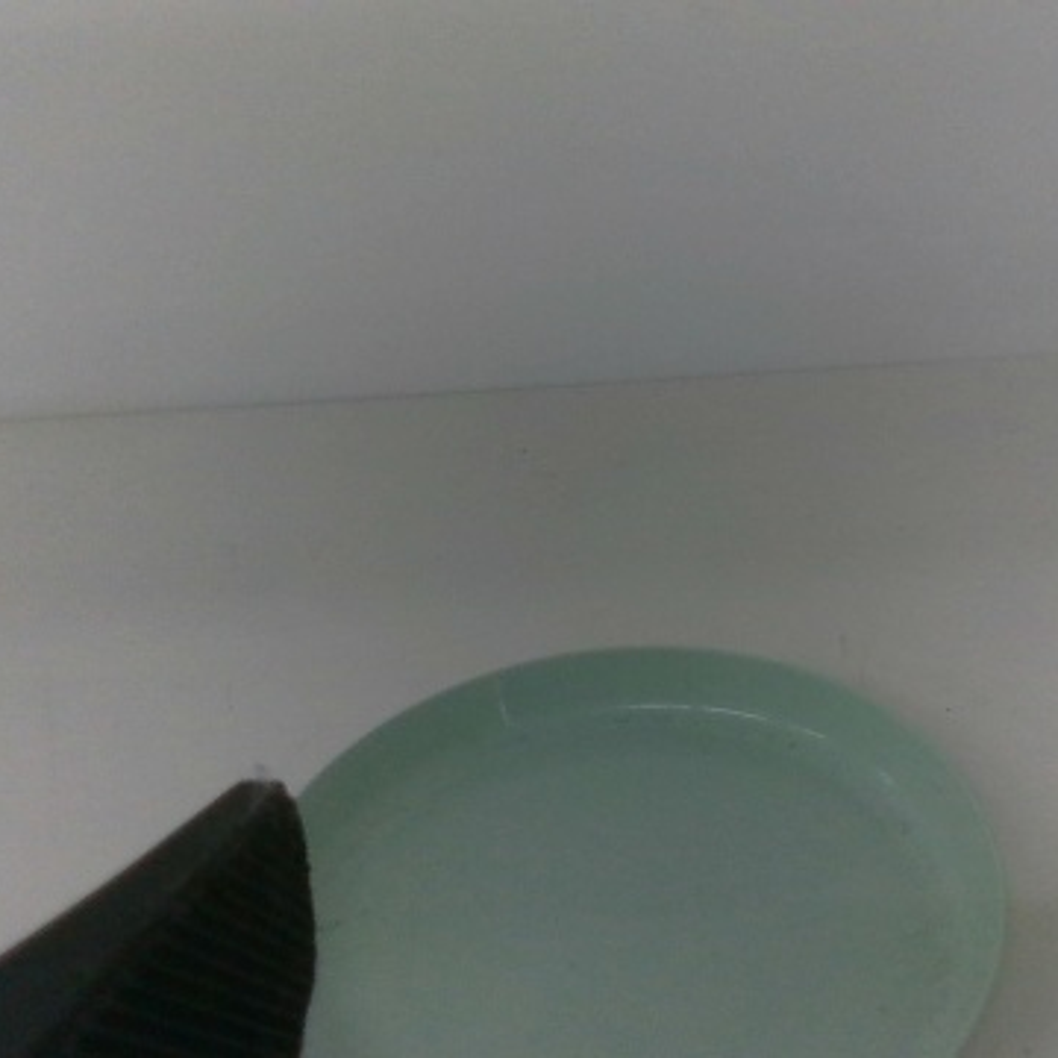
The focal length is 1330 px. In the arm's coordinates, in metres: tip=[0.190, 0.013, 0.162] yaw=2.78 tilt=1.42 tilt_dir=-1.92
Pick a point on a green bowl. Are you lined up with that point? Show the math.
Green bowl: pixel (656, 856)
Where the gripper would land if it went straight down: below the picture
Error right in the picture ≈ -0.010 m
Error up in the picture ≈ 0.187 m
Picture right, in the arm's axes = (cos(yaw), sin(yaw)) = (cos(2.78), sin(2.78)) = (-0.935, 0.354)
Picture up, in the arm's axes = (-sin(yaw), cos(yaw)) = (-0.354, -0.935)
Move = error right × picture right + error up × picture up = -0.010 × (-0.935, 0.354) + 0.187 × (-0.354, -0.935) = (-0.057, -0.178) m
New position = tip + move = (0.190, 0.013) + (-0.057, -0.178) = (0.133, -0.165) m
Distance to move = √((-0.057)² + (-0.178)²) = 0.187 m
Lined up (within 0.02 m)? 0.187 ≥ 0.02, so no
